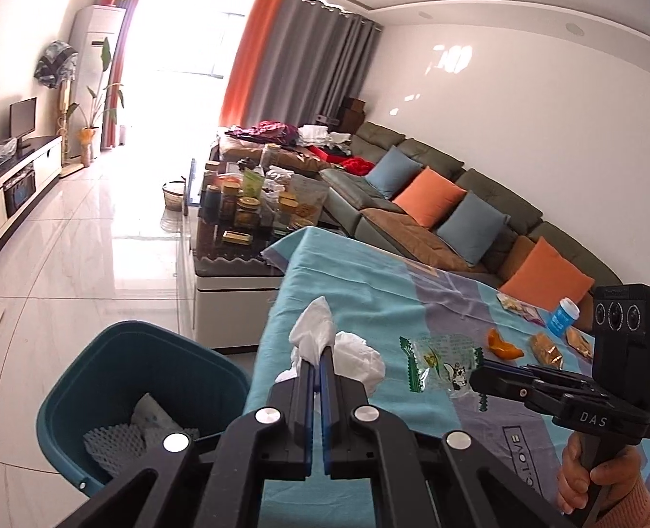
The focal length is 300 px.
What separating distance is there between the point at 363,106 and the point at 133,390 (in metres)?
3.86

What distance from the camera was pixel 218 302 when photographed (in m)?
0.88

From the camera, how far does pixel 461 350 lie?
0.20 metres

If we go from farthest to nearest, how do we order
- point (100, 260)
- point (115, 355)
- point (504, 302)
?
point (100, 260) > point (504, 302) > point (115, 355)

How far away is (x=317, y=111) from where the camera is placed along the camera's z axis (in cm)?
356.9

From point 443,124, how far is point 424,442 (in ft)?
9.60

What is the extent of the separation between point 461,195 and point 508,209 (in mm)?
349

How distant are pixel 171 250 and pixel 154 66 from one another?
3.04 meters

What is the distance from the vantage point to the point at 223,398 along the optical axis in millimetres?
304

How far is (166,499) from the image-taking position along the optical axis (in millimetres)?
43

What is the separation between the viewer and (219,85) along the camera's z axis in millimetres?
3185

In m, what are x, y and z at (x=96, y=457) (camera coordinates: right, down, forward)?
(-0.261, 0.218, 0.208)

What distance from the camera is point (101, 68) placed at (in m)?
1.85

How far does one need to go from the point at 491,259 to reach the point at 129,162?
10.938ft

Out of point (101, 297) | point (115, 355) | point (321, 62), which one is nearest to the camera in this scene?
point (115, 355)

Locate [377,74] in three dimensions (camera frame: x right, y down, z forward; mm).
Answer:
(704, -2476, 3281)

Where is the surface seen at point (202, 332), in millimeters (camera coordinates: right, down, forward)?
(-411, 226, 920)

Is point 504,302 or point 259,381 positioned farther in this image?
point 504,302

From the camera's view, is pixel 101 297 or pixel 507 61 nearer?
pixel 101 297

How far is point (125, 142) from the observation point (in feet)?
9.57

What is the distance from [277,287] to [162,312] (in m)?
0.62

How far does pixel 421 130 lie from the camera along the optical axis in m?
2.68

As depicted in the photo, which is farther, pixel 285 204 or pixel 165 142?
pixel 165 142
